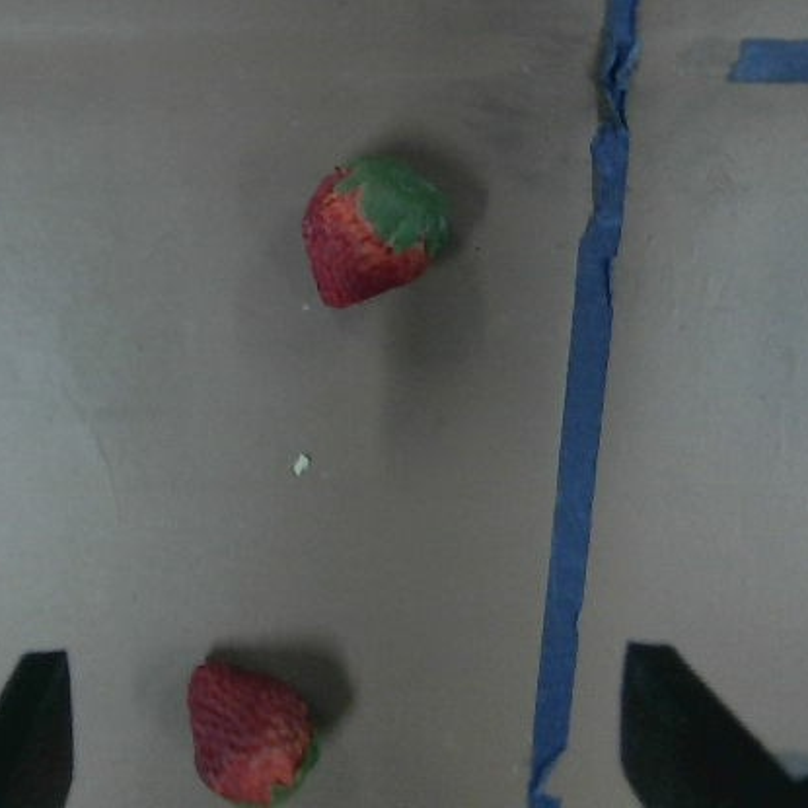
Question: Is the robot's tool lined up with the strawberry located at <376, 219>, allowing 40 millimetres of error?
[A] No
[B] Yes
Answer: A

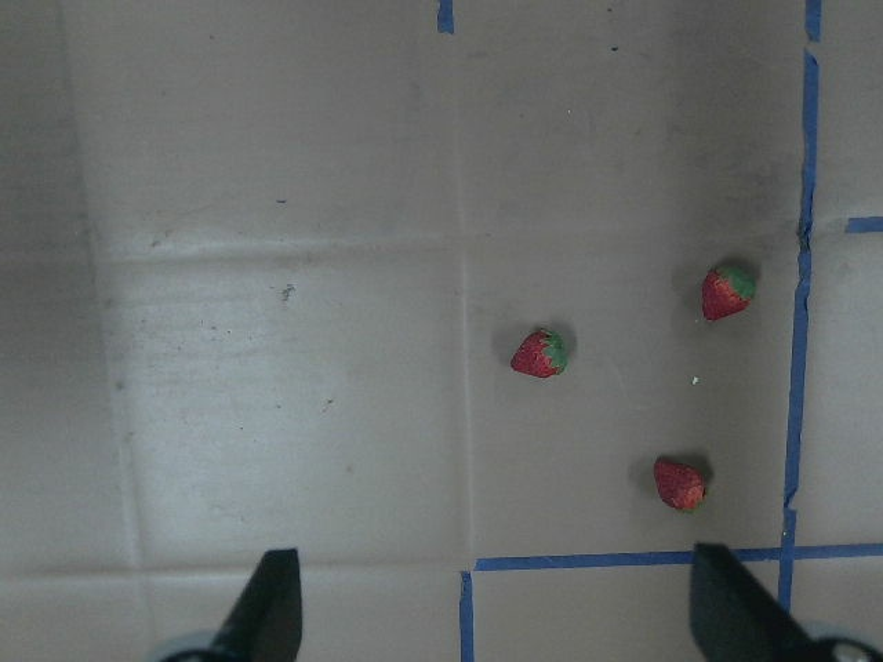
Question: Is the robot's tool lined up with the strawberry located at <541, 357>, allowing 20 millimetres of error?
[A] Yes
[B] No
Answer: B

